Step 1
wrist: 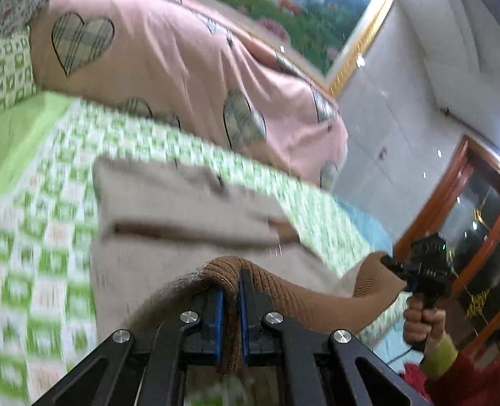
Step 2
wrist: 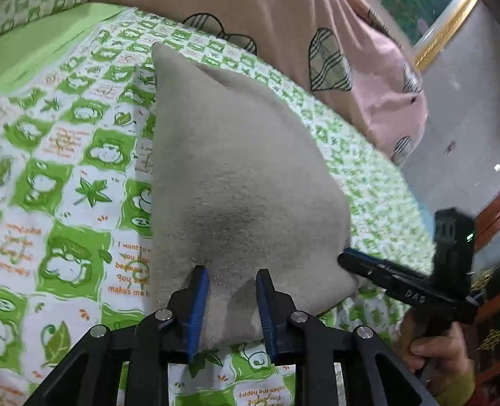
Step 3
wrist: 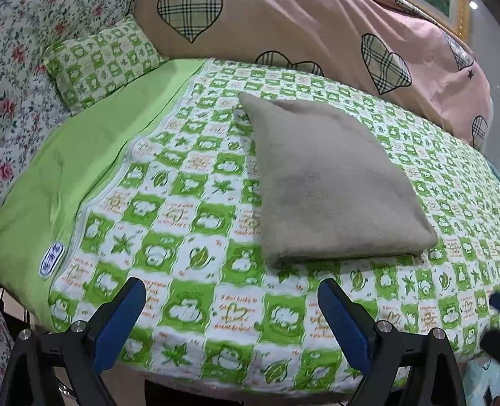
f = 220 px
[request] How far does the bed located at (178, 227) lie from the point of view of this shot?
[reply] 22.9 cm
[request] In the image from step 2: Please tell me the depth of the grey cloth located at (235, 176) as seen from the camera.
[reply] 12.6 cm
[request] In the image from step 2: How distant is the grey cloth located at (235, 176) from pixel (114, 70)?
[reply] 25.8 cm
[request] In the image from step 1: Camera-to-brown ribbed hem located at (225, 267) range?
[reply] 11.2 cm
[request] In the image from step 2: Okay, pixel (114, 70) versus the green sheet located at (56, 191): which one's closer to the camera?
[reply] The green sheet located at (56, 191)
